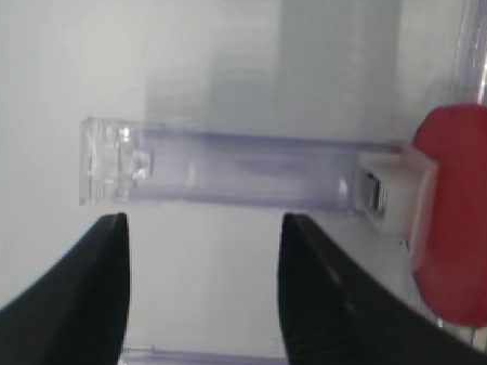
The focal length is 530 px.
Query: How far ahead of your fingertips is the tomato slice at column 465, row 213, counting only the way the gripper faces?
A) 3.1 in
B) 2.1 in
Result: B)
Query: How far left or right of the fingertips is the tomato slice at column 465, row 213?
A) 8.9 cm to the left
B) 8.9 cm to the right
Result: B)
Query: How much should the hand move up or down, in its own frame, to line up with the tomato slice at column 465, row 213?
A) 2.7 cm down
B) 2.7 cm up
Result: A)
